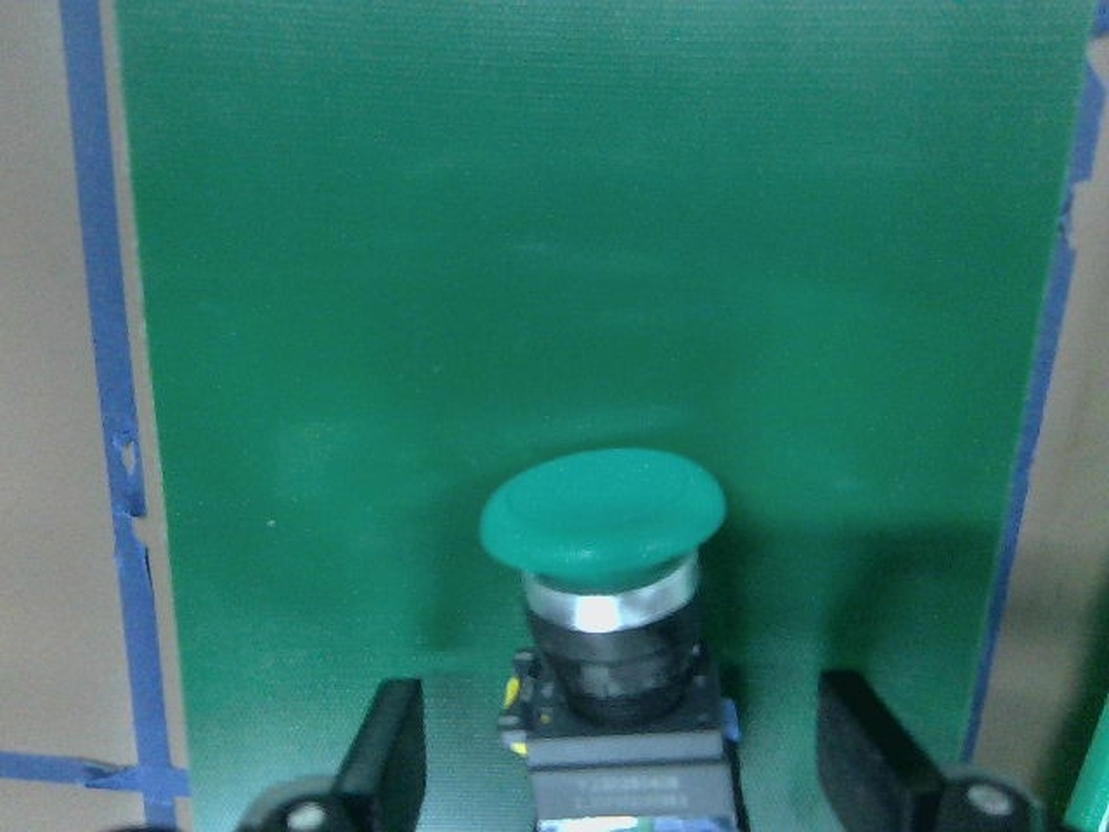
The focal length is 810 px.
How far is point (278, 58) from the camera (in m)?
0.159
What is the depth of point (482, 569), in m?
0.185
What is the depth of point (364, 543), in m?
0.185
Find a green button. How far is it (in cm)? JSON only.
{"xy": [595, 520], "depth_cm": 15.4}
